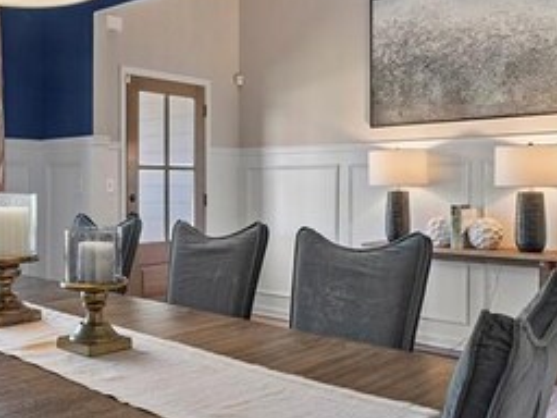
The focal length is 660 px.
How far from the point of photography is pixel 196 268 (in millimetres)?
2423

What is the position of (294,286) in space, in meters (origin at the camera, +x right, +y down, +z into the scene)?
(0.04, 0.25, 2.23)

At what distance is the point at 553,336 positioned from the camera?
100 cm

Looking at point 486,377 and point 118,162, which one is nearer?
point 486,377

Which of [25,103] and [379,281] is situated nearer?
[379,281]

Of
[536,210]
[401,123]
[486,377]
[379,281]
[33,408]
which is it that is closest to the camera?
[486,377]

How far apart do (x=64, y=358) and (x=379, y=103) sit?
405 centimetres

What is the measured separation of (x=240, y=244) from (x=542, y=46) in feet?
9.89

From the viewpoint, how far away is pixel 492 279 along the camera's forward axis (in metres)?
4.71

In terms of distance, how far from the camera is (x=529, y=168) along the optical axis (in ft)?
13.8

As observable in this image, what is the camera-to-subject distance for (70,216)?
4.54 meters

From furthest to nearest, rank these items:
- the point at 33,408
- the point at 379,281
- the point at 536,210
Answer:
the point at 536,210 → the point at 379,281 → the point at 33,408

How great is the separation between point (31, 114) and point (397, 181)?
8.70 ft

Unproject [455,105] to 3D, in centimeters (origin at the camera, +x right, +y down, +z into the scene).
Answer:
(118, -72, 487)

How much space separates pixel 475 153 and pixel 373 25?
1.26 metres

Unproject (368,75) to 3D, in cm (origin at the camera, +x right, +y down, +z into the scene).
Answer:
(65, -103, 525)

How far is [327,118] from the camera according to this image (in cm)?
551

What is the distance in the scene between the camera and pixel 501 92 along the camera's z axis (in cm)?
469

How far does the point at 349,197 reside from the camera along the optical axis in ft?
17.6

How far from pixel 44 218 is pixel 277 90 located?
7.59ft

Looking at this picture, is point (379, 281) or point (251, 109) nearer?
point (379, 281)

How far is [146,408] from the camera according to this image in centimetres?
120

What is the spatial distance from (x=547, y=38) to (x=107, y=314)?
358 centimetres
